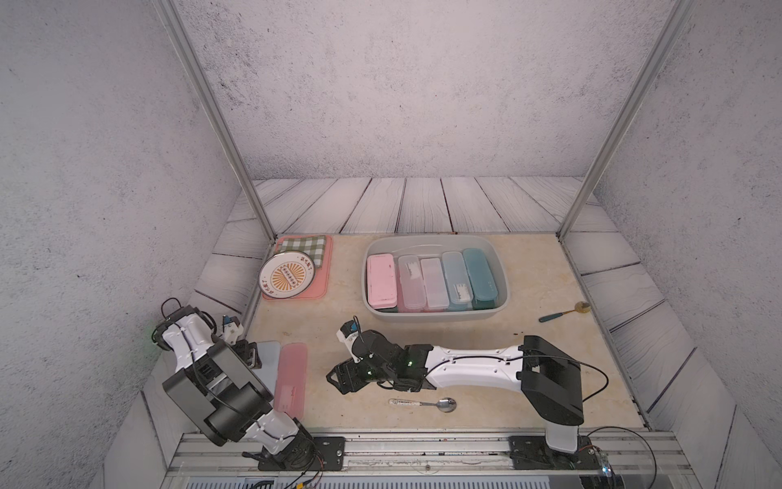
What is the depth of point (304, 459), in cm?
68.5
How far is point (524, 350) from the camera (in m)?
0.485
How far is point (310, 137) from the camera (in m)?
0.968
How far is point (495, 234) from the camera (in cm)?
125.9
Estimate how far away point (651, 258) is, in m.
0.836
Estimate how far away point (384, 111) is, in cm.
91.2
